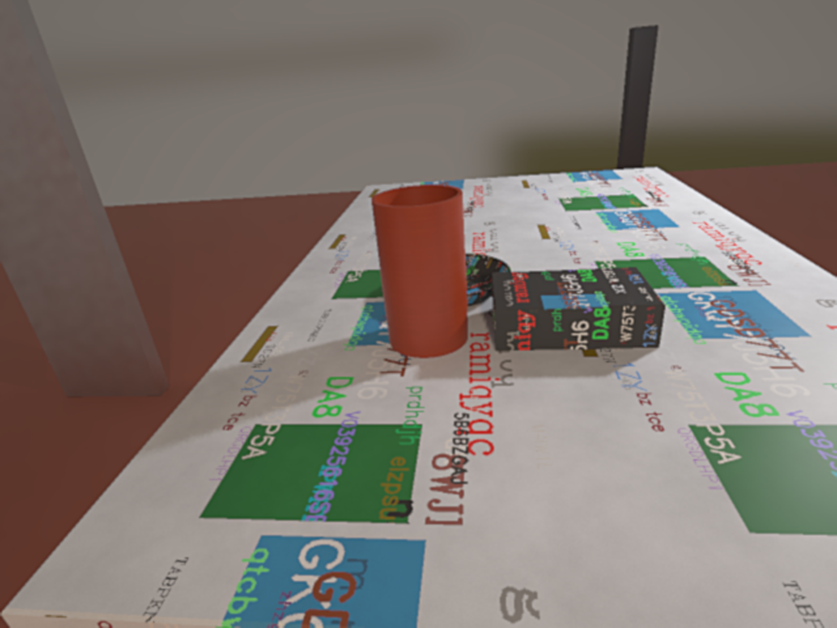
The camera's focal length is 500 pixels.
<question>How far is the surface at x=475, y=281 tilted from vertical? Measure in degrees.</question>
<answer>88 degrees</answer>
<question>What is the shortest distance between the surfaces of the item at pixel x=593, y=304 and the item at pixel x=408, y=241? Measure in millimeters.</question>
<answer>23 mm</answer>
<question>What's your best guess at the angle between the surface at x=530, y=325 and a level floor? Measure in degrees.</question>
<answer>90 degrees</answer>
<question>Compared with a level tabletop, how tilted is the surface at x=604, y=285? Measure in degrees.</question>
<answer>0 degrees</answer>
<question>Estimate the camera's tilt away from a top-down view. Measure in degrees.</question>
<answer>64 degrees</answer>
